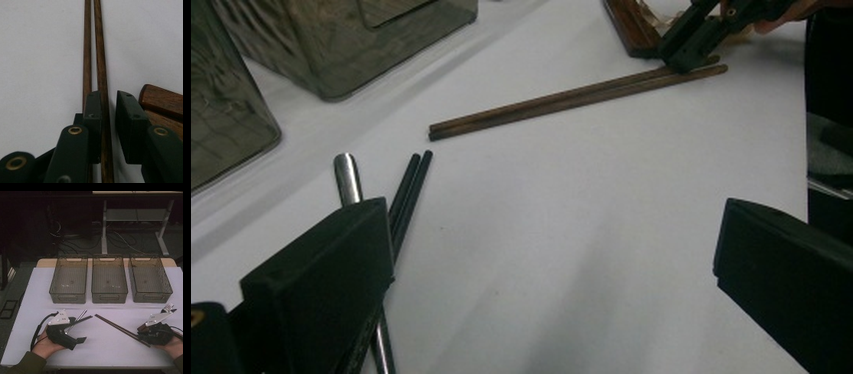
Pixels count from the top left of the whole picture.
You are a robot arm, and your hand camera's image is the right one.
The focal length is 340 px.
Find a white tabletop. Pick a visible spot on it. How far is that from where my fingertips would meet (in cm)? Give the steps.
Where the fingertips would meet: pixel (551, 210), depth ≈ 11.4 cm
White tabletop: pixel (566, 234), depth ≈ 16.2 cm
Forward = object depth - fingertip depth = 16.2 - 11.4 = 4.8 cm
Right of the fingertips ≈ 1.2 cm
Down from the fingertips ≈ 1.5 cm
Distance = √(forward² + right² + down²) = √(4.8² + 1.2² + 1.5²) = 5.2 cm
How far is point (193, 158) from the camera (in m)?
0.143
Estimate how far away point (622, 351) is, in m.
0.132
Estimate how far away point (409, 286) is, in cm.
13.7
